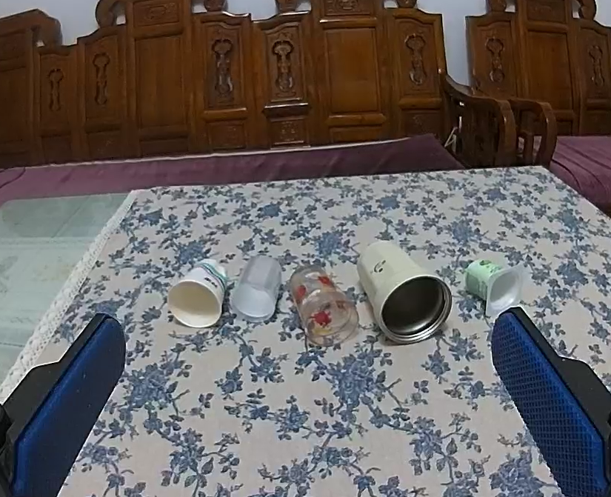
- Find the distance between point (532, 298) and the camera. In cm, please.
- 58.2 cm.
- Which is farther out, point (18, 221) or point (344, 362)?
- Point (18, 221).
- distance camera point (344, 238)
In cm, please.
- 77.3 cm.
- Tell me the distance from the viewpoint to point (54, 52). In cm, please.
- 150.5 cm.
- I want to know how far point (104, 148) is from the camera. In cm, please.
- 162.2 cm.
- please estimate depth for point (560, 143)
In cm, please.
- 144.1 cm.
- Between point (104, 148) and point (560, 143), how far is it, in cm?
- 172.3 cm.
